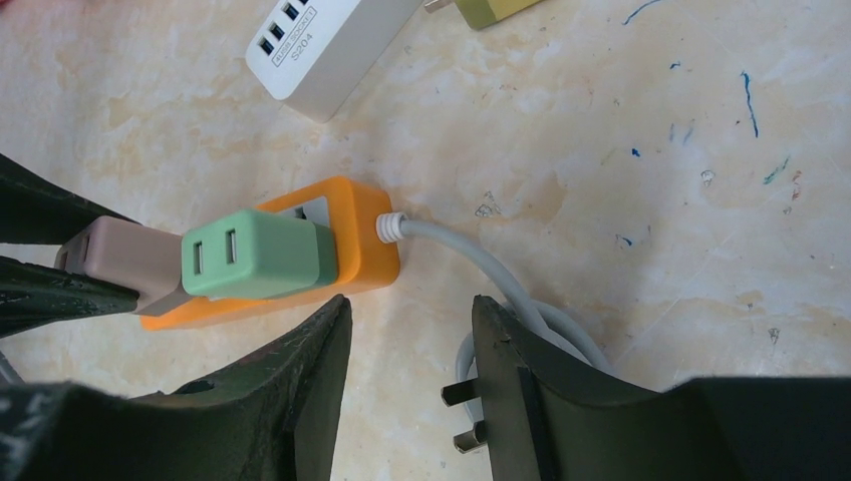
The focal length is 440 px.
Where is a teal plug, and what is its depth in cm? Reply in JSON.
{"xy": [261, 255], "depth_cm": 14.8}
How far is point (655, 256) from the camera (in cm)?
15.8
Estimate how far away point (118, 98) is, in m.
0.346
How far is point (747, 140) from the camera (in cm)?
14.9
